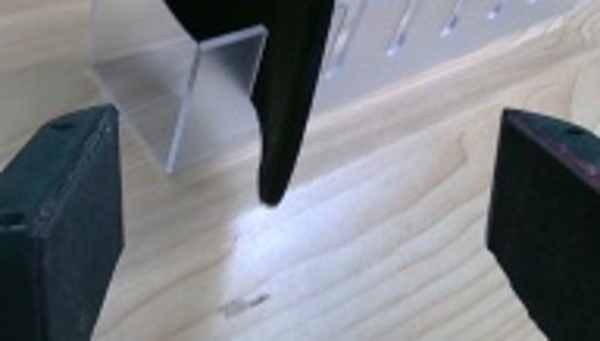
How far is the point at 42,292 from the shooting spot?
0.071 meters

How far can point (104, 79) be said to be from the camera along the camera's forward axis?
0.901 ft

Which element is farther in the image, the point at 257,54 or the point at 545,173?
the point at 257,54

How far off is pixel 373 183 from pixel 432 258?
1.54 inches

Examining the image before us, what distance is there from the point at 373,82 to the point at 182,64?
89 mm

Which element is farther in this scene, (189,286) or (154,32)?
(154,32)

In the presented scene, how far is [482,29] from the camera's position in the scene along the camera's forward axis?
0.358 meters

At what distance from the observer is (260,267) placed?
0.246m

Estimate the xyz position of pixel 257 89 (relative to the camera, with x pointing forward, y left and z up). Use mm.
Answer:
(246, 16, 30)

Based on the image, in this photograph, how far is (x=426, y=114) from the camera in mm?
328

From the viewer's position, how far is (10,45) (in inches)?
10.78

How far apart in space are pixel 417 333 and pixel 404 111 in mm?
113

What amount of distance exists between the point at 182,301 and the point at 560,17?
0.312 metres

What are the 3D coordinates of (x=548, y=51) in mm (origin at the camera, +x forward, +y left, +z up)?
(395, -141, 68)

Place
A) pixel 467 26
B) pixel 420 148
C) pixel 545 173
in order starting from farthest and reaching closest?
pixel 467 26, pixel 420 148, pixel 545 173

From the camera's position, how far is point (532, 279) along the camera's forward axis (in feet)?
0.313

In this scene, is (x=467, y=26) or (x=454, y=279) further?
(x=467, y=26)

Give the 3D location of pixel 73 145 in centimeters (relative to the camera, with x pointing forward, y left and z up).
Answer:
(8.7, 3.0, 0.3)

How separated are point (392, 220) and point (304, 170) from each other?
4.0cm

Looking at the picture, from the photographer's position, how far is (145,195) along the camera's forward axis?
25.0 centimetres

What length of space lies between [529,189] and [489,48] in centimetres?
30.2

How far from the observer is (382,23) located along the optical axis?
0.278 meters

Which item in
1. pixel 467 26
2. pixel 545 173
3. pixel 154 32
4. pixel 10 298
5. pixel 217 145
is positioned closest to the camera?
pixel 10 298
